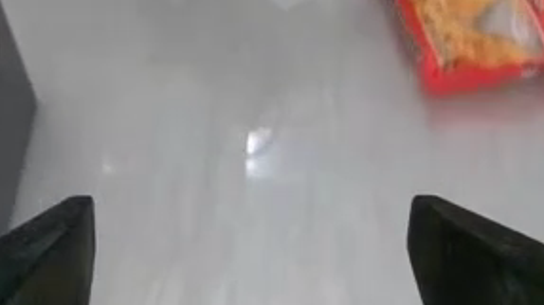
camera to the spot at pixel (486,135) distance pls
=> 11.9 inches
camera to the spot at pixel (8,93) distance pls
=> 10.9 inches
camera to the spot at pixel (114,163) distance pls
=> 11.8 inches
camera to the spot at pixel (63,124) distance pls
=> 12.3 inches
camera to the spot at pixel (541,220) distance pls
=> 10.9 inches
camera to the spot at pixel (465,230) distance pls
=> 3.7 inches
